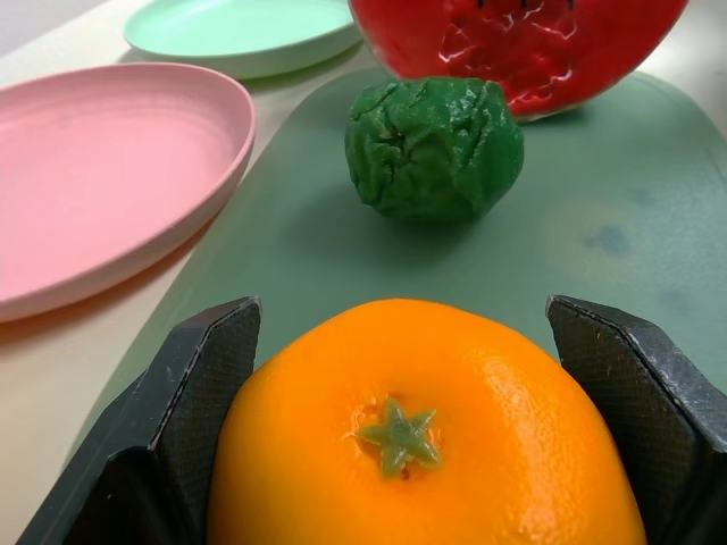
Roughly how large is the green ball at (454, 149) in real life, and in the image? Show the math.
Real size ≈ 5.9 cm
Edge pixels: (345, 149), (523, 149)
Size in the image = 523 − 345 = 178 px
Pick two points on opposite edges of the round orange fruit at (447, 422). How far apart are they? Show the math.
Real size ≈ 6.1 cm
Edge pixels: (225, 422), (603, 422)
Size in the image = 603 − 225 = 378 px
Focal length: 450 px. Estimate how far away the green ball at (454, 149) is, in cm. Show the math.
Depth = focal length × real size ÷ size in the image = 450 × 5.9 ÷ 178 = 14.9 cm
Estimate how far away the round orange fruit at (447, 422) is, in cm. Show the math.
Depth = focal length × real size ÷ size in the image = 450 × 6.1 ÷ 378 = 7.3 cm
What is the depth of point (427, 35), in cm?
20.0
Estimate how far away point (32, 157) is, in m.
0.252
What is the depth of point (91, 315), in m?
0.164
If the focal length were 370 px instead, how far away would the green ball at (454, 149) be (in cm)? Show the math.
Depth = focal length × real size ÷ size in the image = 370 × 5.9 ÷ 178 = 12.3 cm
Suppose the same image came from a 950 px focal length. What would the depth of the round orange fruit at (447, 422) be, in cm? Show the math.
Depth = focal length × real size ÷ size in the image = 950 × 6.1 ÷ 378 = 15.3 cm
